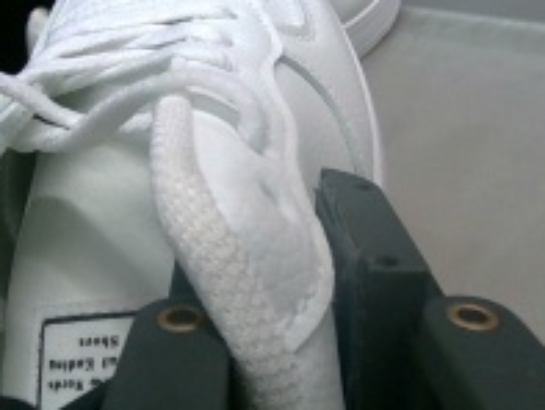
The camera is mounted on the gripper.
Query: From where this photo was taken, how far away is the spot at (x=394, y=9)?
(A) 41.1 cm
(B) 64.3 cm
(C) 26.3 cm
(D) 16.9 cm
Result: (A) 41.1 cm
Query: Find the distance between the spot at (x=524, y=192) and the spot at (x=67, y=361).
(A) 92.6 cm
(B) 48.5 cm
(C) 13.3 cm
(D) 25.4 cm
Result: (D) 25.4 cm
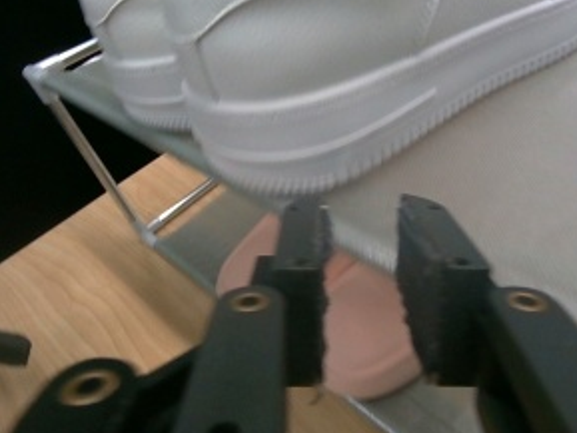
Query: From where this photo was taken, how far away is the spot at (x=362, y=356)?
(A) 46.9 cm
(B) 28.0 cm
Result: (B) 28.0 cm
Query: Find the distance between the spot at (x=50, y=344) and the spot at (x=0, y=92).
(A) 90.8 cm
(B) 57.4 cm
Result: (A) 90.8 cm
